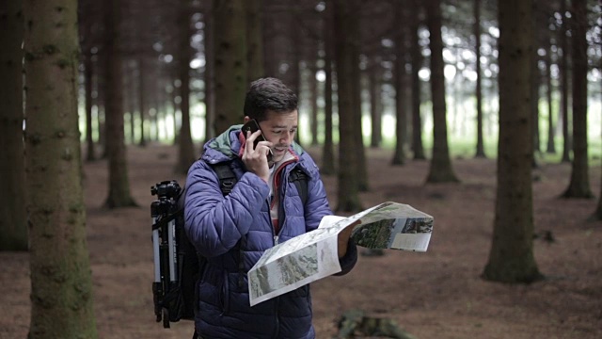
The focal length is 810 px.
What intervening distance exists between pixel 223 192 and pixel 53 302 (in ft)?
9.69

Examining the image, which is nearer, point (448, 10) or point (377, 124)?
point (448, 10)

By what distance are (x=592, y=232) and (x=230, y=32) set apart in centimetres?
803

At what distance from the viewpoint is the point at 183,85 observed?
2395cm

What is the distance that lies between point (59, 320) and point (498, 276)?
20.8 ft

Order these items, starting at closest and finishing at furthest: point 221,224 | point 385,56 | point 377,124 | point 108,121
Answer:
point 221,224 < point 108,121 < point 385,56 < point 377,124

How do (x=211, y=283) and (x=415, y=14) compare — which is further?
(x=415, y=14)

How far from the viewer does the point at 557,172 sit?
27.4 metres

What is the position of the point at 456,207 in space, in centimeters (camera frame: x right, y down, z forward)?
(360, 88, 1872)

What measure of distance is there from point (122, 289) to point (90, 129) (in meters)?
19.6

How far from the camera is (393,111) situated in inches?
3027

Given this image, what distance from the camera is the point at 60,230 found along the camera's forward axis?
5.49m

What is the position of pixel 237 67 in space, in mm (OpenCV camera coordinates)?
(-762, -1225, 9703)

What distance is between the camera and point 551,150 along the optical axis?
38.5 m

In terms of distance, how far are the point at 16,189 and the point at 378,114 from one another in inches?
1645

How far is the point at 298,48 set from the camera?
27344mm

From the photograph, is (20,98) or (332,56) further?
(332,56)

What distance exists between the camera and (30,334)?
582 cm

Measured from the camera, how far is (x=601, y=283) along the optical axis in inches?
404

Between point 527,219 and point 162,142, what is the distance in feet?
150

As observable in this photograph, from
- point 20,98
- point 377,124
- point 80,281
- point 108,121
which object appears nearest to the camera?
point 80,281

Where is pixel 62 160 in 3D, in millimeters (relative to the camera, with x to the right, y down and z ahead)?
(-1612, -60, 5465)

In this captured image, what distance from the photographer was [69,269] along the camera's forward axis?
5617 mm
